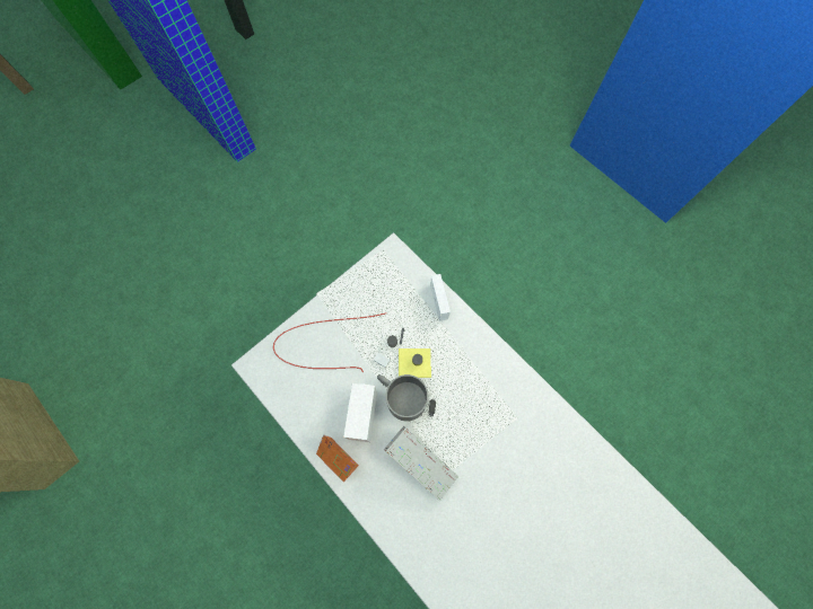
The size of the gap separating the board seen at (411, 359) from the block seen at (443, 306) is 7.3 cm.
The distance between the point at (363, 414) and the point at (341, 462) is 10.6 cm.
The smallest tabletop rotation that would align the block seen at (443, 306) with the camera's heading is 13°.
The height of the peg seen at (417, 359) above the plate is 1.9 cm.
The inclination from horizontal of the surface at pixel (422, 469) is 21°.
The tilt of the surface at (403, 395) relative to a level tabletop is 0°.
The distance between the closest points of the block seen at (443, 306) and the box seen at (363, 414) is 22.3 cm.
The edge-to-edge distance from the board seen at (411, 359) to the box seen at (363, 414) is 5.9 cm.
